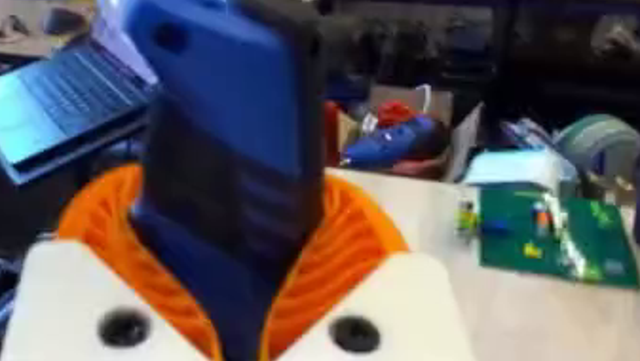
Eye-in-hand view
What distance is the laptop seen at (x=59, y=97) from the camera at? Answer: 1120 mm
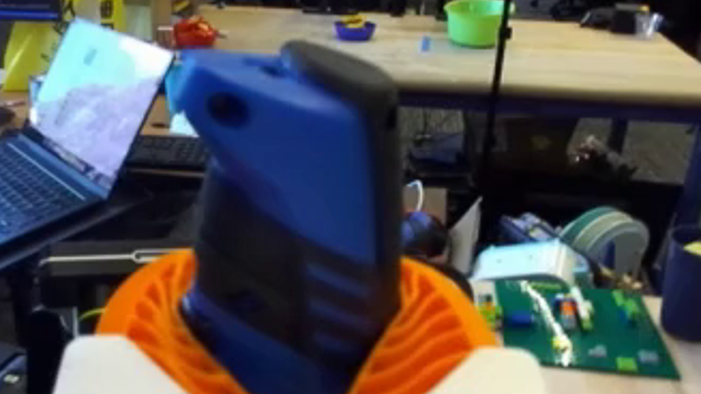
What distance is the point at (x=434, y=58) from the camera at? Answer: 2311 mm
